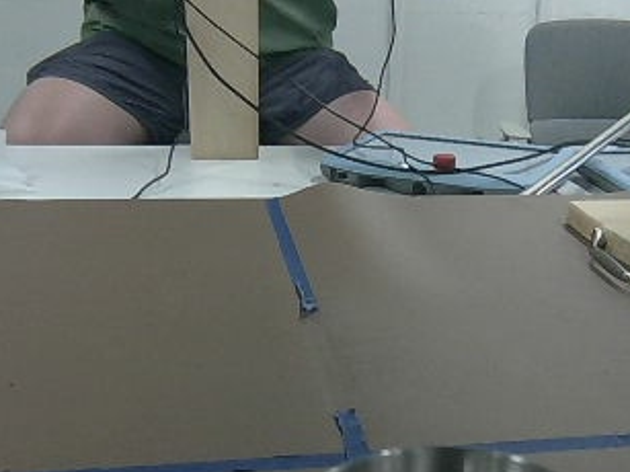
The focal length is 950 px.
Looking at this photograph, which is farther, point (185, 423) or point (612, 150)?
point (612, 150)

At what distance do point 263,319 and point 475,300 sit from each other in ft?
0.41

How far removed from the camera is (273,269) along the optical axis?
23.35 inches

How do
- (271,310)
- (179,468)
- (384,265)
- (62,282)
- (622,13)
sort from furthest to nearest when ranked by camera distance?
(622,13)
(384,265)
(62,282)
(271,310)
(179,468)

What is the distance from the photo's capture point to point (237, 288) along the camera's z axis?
0.56 meters

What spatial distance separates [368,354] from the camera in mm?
474

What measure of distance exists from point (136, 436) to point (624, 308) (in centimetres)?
29.1

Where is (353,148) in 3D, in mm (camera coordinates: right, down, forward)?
(53, -117, 1298)

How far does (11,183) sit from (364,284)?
708 mm

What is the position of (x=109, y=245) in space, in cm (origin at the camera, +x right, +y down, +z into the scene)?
(-13.2, 0.7, 63.1)

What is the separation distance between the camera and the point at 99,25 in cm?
167.8

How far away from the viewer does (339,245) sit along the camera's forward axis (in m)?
0.64

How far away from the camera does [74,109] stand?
1474 mm

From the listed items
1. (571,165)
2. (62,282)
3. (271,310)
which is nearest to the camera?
(271,310)

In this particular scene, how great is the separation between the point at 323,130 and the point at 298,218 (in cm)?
88.0

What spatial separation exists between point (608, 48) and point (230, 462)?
86.94 inches

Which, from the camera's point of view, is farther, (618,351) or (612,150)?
(612,150)

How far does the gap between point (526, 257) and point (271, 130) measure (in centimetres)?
102.3

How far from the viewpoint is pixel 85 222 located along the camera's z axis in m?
0.68

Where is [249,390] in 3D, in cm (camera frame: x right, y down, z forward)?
(-3.0, 7.0, 43.3)

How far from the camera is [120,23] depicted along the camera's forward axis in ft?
5.38

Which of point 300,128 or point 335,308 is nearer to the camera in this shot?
point 335,308

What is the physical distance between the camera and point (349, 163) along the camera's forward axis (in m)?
1.23
